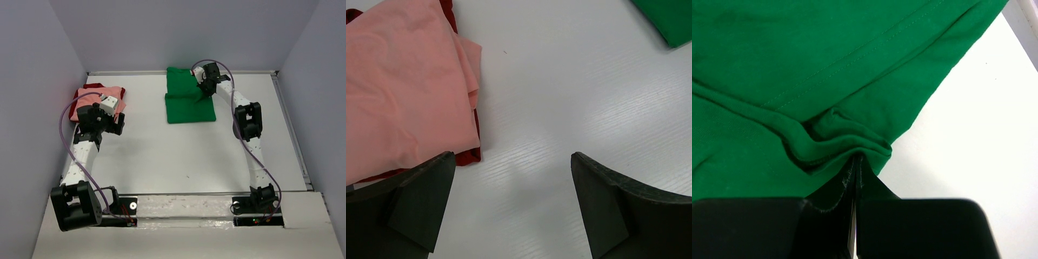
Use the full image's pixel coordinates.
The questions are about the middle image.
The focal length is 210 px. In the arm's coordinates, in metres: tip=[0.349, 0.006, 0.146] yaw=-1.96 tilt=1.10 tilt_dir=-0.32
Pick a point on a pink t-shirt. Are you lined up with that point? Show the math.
Pink t-shirt: pixel (400, 92)
Spot straight below the gripper: (530, 165)
Gap right in the picture ≈ -0.156 m
Gap up in the picture ≈ 0.091 m
Picture right, in the arm's axes = (cos(yaw), sin(yaw)) = (cos(-1.96), sin(-1.96)) = (-0.379, -0.925)
Picture up, in the arm's axes = (-sin(yaw), cos(yaw)) = (0.925, -0.379)
Move = gap right × picture right + gap up × picture up = -0.156 × (-0.379, -0.925) + 0.091 × (0.925, -0.379) = (0.143, 0.110) m
Target = tip + move = (0.349, 0.006) + (0.143, 0.110) = (0.492, 0.116) m
Distance to move = √(0.143² + 0.110²) = 0.180 m
Lined up (within 0.02 m)? 0.180 ≥ 0.02, so no
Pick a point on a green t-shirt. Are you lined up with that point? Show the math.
Green t-shirt: pixel (670, 18)
Spot straight below the gripper: (530, 165)
Gap right in the picture ≈ 0.192 m
Gap up in the picture ≈ 0.190 m
Picture right, in the arm's axes = (cos(yaw), sin(yaw)) = (cos(-1.96), sin(-1.96)) = (-0.379, -0.925)
Picture up, in the arm's axes = (-sin(yaw), cos(yaw)) = (0.925, -0.379)
Move = gap right × picture right + gap up × picture up = 0.192 × (-0.379, -0.925) + 0.190 × (0.925, -0.379) = (0.103, -0.250) m
Target = tip + move = (0.349, 0.006) + (0.103, -0.250) = (0.452, -0.244) m
Distance to move = √(0.103² + (-0.250)²) = 0.270 m
Lined up (within 0.02 m)? 0.270 ≥ 0.02, so no
